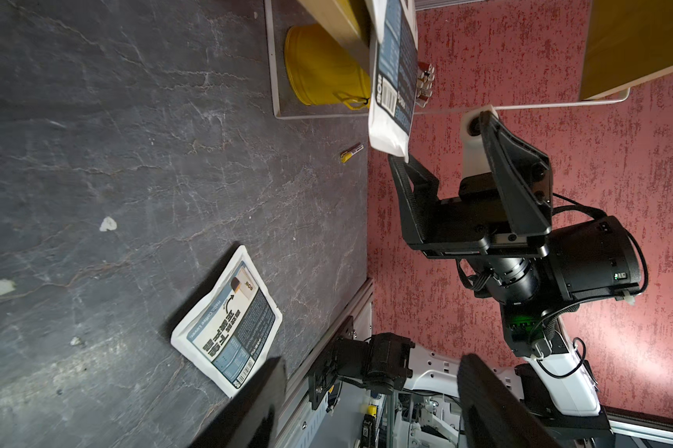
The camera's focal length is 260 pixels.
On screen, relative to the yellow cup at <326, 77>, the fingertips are lower.
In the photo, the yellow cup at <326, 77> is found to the left of the gripper.
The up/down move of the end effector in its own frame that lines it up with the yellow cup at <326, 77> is 8.8 cm up.
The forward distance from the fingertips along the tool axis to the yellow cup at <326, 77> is 30.9 cm.
